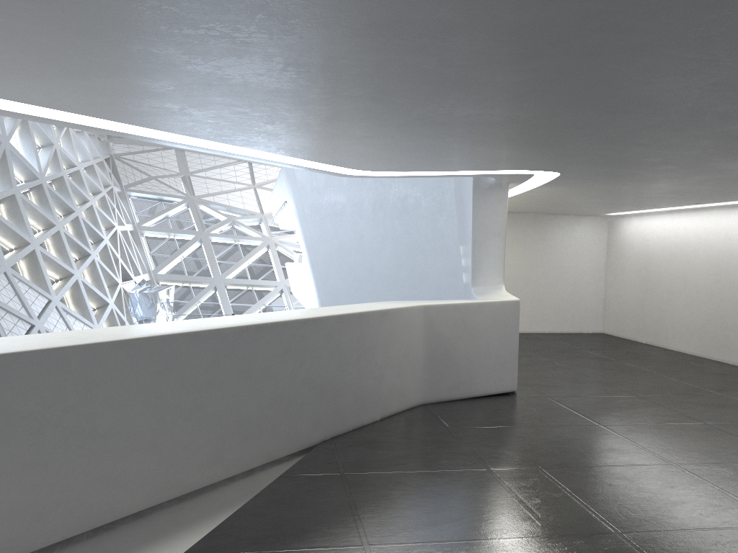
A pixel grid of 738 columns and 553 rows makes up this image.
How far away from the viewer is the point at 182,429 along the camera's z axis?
256 inches

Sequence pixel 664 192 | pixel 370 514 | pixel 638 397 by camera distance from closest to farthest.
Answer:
pixel 370 514 → pixel 638 397 → pixel 664 192

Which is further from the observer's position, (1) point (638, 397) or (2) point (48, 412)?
(1) point (638, 397)

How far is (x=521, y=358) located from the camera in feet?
51.3

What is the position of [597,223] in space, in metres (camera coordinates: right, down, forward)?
(7.48, -1.74, 20.95)

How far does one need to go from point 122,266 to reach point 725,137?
3904 cm

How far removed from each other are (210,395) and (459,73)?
164 inches

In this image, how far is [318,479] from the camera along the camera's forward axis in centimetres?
704

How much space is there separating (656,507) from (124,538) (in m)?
5.18

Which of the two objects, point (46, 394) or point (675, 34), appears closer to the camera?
point (675, 34)

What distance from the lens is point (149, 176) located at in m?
51.0

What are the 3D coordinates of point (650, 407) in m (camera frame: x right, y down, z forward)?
(4.76, 2.22, 10.80)

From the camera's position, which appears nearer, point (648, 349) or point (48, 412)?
point (48, 412)

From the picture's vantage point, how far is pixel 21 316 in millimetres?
22171

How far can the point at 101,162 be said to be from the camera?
4785cm

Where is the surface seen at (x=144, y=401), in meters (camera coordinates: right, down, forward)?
(-2.15, 1.20, 6.12)

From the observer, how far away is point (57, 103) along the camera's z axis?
5.63 m

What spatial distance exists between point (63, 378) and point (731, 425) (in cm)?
937

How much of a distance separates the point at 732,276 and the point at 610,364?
3813 mm

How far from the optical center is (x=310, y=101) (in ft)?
18.2

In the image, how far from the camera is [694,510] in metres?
6.45

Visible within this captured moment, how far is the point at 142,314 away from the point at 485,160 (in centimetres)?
3315

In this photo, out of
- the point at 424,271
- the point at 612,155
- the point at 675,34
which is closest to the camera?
the point at 675,34
